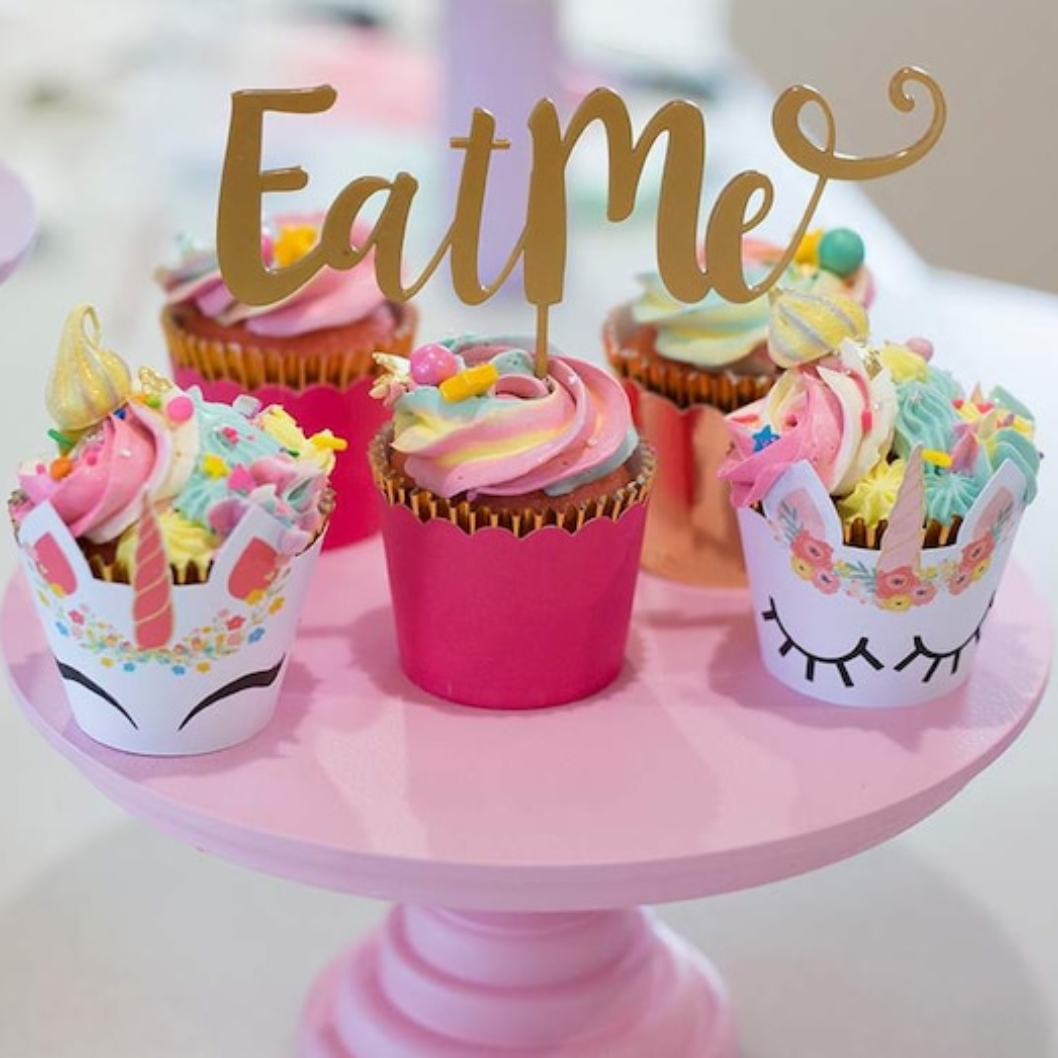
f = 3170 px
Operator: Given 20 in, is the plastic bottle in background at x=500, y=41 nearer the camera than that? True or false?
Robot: False.
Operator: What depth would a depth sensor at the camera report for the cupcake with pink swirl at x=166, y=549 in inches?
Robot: 27.6 in.
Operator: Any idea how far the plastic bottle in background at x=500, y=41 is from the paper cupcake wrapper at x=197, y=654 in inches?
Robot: 18.4 in.
